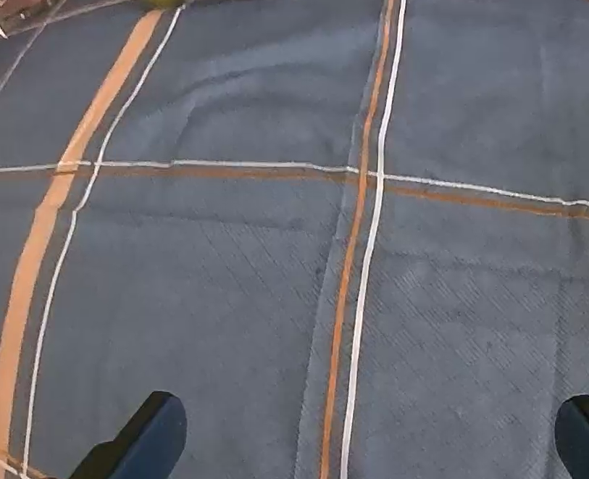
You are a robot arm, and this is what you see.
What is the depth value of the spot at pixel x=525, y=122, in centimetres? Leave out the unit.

24.2

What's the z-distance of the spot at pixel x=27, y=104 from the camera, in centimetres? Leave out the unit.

37.6

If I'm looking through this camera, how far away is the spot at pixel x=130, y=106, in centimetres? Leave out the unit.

32.5

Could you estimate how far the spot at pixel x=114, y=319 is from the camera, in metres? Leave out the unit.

0.247

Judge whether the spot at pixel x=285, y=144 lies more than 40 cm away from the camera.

No.

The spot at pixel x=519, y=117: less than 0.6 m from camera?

Yes.

